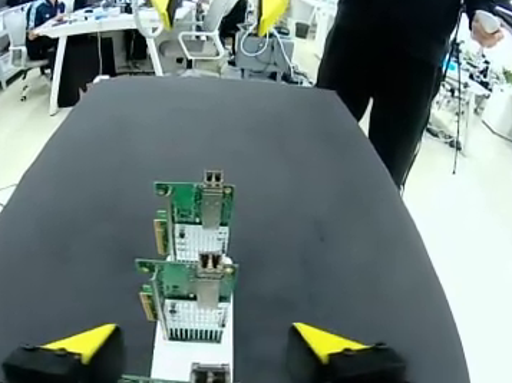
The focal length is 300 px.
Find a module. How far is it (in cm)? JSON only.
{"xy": [192, 227], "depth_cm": 26.8}
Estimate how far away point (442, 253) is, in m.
1.382
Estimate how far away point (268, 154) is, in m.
0.520
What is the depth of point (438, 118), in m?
2.594
